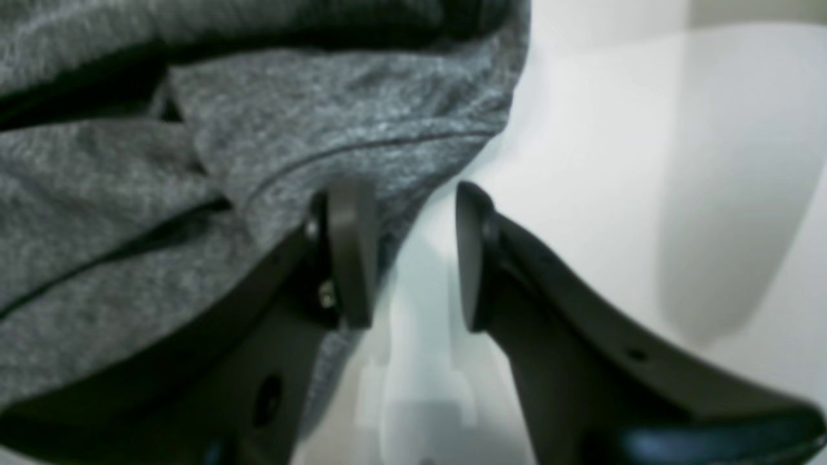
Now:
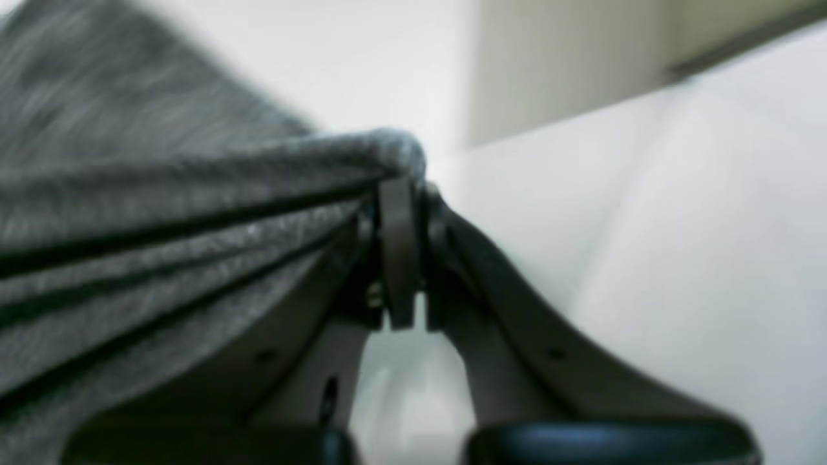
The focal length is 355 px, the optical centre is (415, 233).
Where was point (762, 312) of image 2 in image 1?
out of view
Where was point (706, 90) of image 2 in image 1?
out of view
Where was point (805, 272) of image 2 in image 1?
out of view
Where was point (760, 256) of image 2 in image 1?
out of view
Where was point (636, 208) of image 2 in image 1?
out of view
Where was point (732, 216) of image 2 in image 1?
out of view
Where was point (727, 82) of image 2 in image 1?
out of view
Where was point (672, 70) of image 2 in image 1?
out of view
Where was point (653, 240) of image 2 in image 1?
out of view
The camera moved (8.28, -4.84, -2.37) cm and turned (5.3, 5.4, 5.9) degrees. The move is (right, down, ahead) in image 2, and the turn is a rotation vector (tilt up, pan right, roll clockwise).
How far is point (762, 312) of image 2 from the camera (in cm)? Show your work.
Same point in image 1: out of view, so can't triangulate
Depth ~ 27.4 cm
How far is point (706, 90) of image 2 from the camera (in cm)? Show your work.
Same point in image 1: out of view, so can't triangulate
Depth ~ 27.2 cm
